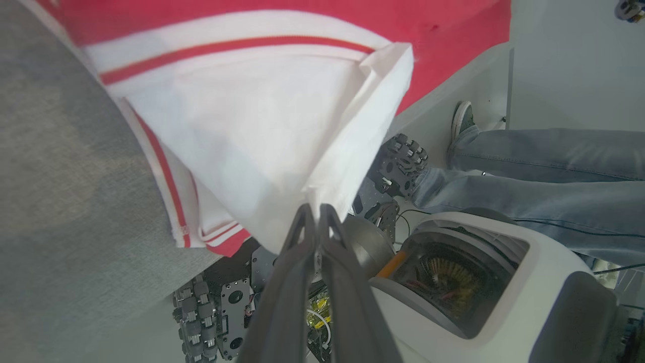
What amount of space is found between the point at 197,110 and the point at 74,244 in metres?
0.09

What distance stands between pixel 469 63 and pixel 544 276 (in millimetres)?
244

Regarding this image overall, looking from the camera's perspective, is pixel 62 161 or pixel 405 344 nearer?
pixel 62 161

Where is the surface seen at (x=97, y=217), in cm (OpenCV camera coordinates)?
(-11.1, 2.0, 12.0)

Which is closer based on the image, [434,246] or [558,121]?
[434,246]

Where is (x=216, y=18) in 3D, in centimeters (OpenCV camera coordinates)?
(-5.0, -7.5, 11.5)

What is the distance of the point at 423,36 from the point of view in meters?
0.22

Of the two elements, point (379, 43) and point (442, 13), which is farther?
point (442, 13)

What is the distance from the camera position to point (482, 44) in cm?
28.6

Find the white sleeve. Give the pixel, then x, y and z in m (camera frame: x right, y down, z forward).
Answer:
[262,141], at (-0.031, -0.019, 0.133)

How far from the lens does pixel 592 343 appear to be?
0.612 ft

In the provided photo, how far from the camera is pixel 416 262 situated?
0.35 metres

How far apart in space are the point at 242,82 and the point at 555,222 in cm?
81.3

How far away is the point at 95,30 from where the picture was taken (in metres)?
0.09

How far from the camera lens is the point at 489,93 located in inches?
41.65

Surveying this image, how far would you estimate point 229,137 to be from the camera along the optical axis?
12.4cm

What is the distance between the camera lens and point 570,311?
0.656 ft

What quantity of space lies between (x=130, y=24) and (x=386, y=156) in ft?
1.65
